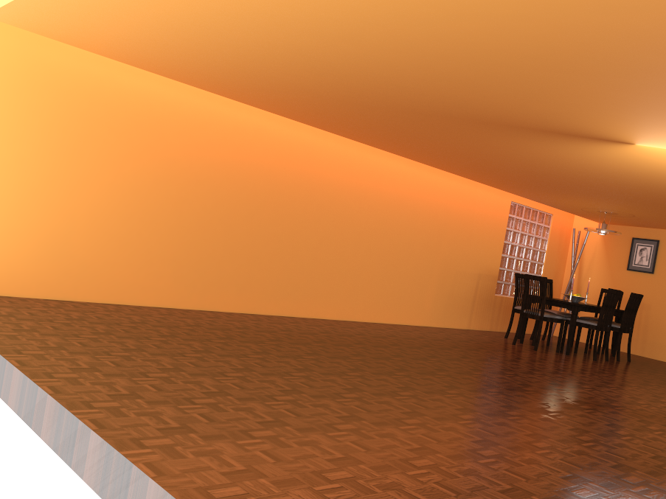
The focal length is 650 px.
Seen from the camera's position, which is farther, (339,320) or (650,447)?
(339,320)

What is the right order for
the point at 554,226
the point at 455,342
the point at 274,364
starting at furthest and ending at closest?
the point at 554,226
the point at 455,342
the point at 274,364

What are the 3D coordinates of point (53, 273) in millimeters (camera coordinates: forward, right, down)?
(4769, -2016, 171)

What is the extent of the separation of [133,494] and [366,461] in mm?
802

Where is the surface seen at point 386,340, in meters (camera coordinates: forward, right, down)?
(5.68, 0.47, 0.80)

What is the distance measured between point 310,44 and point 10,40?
2.33 metres

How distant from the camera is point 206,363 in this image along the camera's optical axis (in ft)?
11.4

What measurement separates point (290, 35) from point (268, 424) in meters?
1.88

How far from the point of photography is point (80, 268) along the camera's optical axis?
4895 millimetres

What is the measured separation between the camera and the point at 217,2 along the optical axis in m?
2.96

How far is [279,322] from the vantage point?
5692mm

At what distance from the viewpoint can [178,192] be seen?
17.5 ft

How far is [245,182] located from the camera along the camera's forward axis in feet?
18.9

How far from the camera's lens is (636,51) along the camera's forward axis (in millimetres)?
2628

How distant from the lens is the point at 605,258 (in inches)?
360

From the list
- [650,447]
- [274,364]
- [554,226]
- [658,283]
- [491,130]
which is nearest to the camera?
[650,447]

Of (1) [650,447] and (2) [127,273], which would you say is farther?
(2) [127,273]

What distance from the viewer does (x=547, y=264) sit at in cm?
922

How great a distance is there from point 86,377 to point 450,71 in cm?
227

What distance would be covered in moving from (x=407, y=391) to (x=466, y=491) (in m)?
1.50

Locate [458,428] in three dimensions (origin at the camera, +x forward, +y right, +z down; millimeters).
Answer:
(2977, 575, 821)

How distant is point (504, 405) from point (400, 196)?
369 centimetres

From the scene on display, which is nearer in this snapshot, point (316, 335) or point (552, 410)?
point (552, 410)
